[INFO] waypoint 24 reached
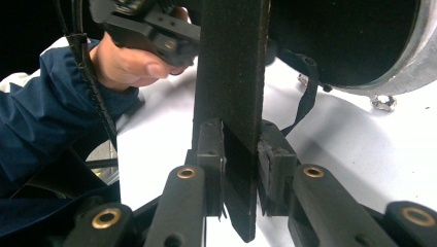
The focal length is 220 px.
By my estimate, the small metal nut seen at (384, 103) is 14 cm from the camera.
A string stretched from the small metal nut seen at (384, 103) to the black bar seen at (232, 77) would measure 11 cm.
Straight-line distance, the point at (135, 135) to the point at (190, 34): 16 cm.
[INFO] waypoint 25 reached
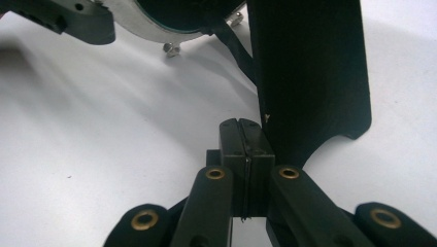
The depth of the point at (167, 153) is 12 cm.
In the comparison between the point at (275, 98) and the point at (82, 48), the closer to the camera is the point at (275, 98).
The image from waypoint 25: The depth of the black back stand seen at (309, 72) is 9 cm.
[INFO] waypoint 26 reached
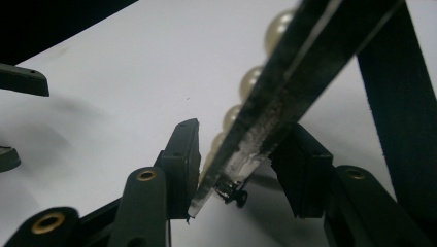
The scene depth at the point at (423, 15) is 25 cm.
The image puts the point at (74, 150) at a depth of 20 cm.
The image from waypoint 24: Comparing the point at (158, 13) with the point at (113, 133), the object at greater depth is the point at (113, 133).
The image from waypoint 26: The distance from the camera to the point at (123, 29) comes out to 38 cm.
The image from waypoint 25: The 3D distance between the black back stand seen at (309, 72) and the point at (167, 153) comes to 8 cm.
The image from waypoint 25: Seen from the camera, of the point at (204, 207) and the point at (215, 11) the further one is the point at (215, 11).
